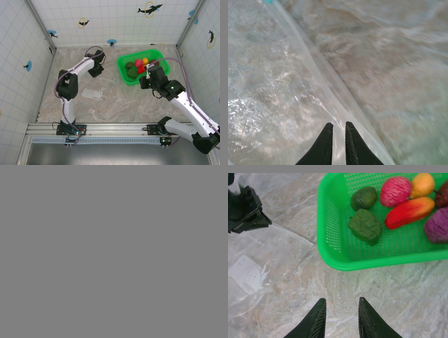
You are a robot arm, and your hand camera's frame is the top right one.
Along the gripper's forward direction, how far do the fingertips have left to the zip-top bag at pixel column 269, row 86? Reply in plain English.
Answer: The approach depth from the fingertips to the zip-top bag at pixel column 269, row 86 is about 0.051 m.
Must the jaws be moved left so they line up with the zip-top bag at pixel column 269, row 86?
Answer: yes
